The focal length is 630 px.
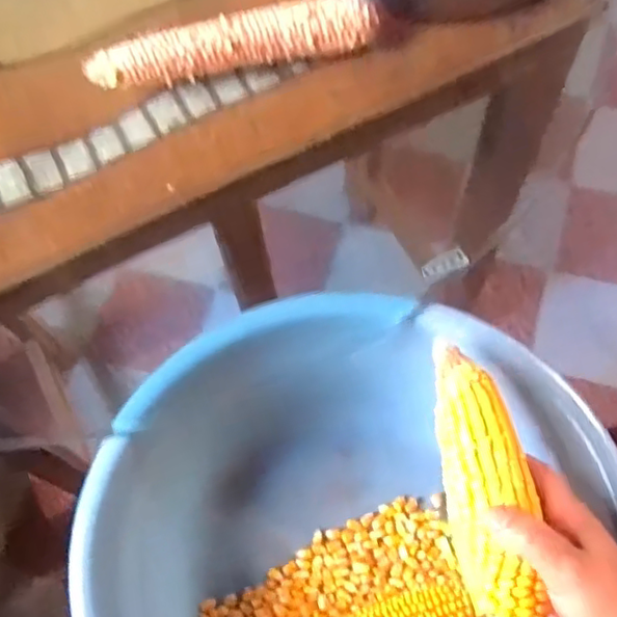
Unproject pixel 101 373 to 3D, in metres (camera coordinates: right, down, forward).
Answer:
(-0.367, 0.122, 1.123)

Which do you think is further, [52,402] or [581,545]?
[52,402]

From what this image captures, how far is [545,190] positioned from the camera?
1192 mm

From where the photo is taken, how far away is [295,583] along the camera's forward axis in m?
0.46

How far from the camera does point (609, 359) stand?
1078mm

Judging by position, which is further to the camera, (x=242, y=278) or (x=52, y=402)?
(x=52, y=402)

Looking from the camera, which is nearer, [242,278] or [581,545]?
[581,545]

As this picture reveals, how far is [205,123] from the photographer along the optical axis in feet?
1.72

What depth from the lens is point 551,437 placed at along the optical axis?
413mm

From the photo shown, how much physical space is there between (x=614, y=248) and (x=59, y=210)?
977 mm

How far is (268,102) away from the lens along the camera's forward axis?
533mm

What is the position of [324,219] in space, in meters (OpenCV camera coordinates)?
(0.030, -0.154, 1.257)

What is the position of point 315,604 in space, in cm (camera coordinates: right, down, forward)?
(0.5, 22.5, 44.7)

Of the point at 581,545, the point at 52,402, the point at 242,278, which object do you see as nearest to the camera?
the point at 581,545

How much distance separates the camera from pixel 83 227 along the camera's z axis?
0.49 m

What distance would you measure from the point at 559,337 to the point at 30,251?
0.91 meters

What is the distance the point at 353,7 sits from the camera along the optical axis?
51.4cm

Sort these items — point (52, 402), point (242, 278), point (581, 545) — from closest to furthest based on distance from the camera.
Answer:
1. point (581, 545)
2. point (242, 278)
3. point (52, 402)

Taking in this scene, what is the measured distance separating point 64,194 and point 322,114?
0.669 feet

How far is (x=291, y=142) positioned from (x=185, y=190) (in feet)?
0.29

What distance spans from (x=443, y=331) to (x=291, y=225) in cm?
84.6

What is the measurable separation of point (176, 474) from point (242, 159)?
24.0 centimetres

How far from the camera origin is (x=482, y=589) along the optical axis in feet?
1.06
